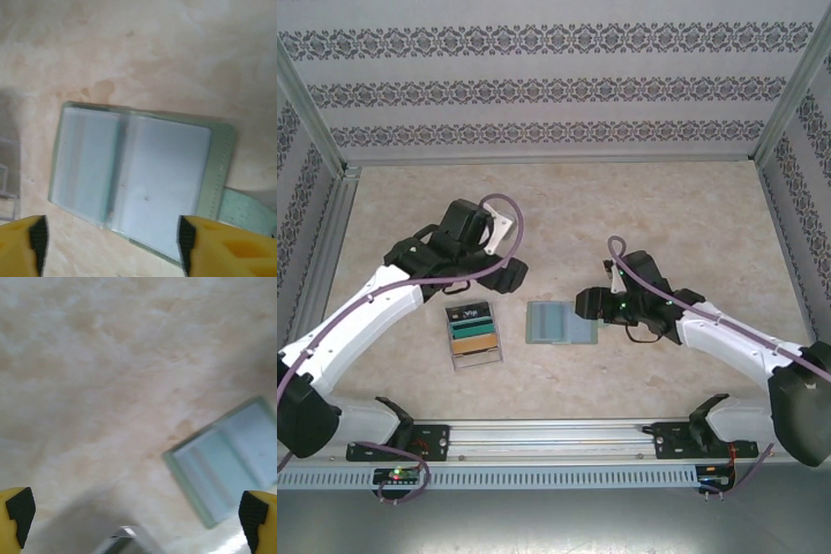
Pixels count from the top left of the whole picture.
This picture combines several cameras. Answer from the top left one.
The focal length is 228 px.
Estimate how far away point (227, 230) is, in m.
0.075
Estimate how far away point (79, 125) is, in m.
0.205
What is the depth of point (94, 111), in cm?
19.8
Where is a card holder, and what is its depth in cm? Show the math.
Pixel: (135, 174)
Endpoints: (166, 259), (183, 115)
Size in the image = sqrt((183 - 166)^2 + (259 - 115)^2) = 145 px
True size: about 10.6 cm
Depth = focal length * true size / size in the image = 228 * 10.6 / 145 = 16.7 cm
